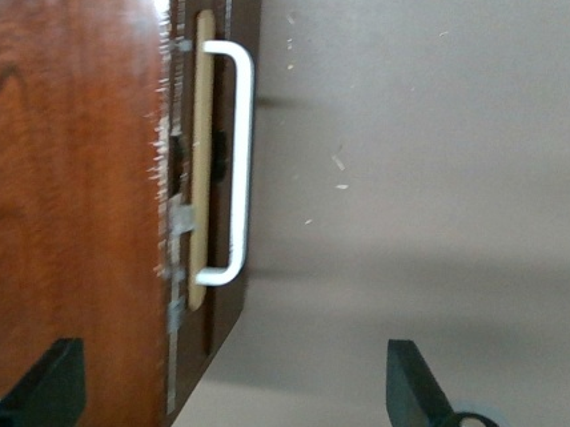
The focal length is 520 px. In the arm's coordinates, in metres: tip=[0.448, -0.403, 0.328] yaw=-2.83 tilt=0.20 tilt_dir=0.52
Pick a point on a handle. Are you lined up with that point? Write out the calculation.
Handle: at (237, 165)
Going straight down, the gripper lands at: (326, 177)
Error right in the image ≈ -0.045 m
Error up in the image ≈ 0.034 m
Image right, in the arm's axes = (cos(yaw), sin(yaw)) = (cos(-2.83), sin(-2.83)) = (-0.952, -0.307)
Image up, in the arm's axes = (-sin(yaw), cos(yaw)) = (0.307, -0.952)
Move = error right × image right + error up × image up = -0.045 × (-0.952, -0.307) + 0.034 × (0.307, -0.952) = (0.053, -0.019) m
Goal = tip + move = (0.448, -0.403) + (0.053, -0.019) = (0.501, -0.422) m
Distance to move = √(0.053² + (-0.019)²) = 0.056 m
Lined up (within 0.02 m)? 0.056 ≥ 0.02, so no
